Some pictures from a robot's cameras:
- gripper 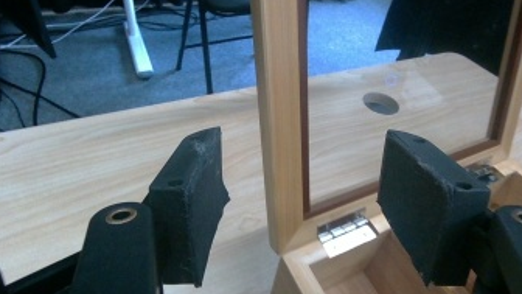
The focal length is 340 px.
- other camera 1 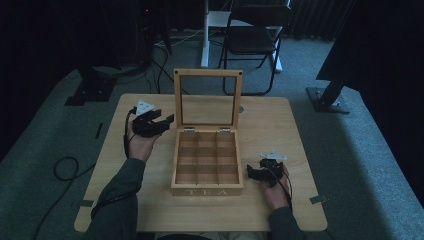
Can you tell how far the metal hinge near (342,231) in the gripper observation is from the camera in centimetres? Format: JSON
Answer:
{"result_cm": 21.7}
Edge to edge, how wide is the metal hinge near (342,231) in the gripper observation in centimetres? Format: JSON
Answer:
{"result_cm": 1.9}
